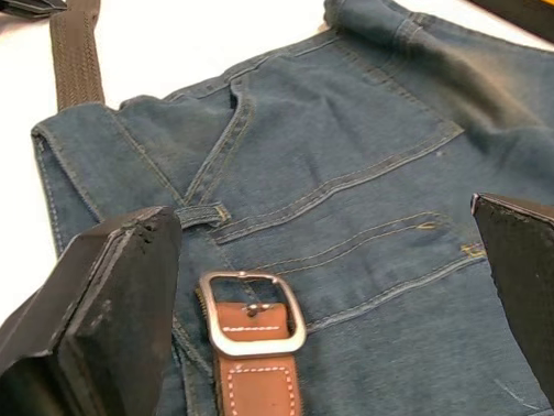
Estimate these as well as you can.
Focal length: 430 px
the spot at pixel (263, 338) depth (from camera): 18 centimetres
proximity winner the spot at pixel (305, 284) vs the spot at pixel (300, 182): The spot at pixel (305, 284)
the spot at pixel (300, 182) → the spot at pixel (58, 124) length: 15 centimetres
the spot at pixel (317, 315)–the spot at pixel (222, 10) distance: 34 centimetres
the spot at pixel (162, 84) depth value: 34 centimetres
